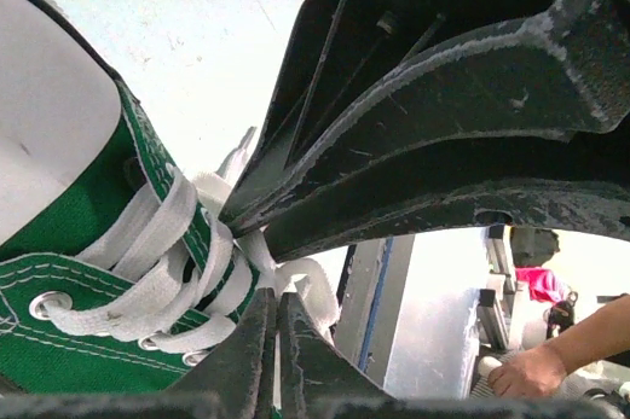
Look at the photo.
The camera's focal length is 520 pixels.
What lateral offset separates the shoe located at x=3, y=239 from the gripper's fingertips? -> Left: 6.0 centimeters.
